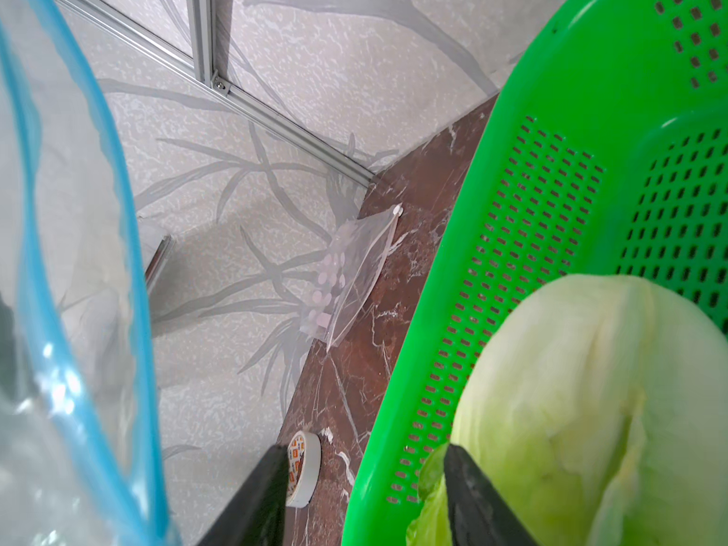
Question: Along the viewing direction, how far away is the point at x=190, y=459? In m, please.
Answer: 0.660

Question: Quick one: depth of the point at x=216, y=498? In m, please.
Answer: 0.679

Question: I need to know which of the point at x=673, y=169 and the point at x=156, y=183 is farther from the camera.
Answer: point at x=156, y=183

